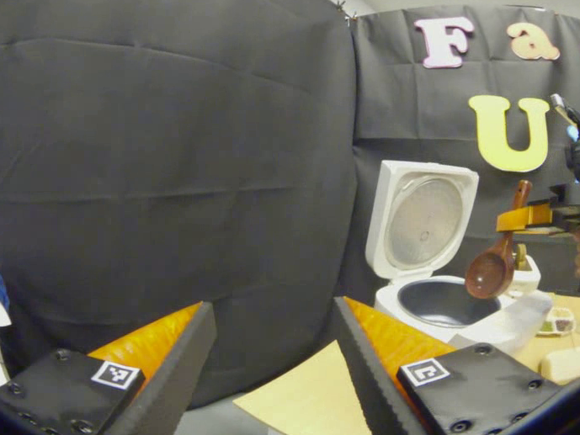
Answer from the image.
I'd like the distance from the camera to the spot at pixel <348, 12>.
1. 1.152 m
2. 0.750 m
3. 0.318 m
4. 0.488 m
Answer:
1
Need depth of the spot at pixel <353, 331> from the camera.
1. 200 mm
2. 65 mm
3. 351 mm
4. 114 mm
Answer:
4
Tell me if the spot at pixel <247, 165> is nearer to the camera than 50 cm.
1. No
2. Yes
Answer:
1
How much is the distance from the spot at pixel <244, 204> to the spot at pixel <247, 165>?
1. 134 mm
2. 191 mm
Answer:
1
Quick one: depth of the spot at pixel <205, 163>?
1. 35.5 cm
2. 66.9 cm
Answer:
2
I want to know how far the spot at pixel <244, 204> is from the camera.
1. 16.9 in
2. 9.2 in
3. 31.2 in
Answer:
3
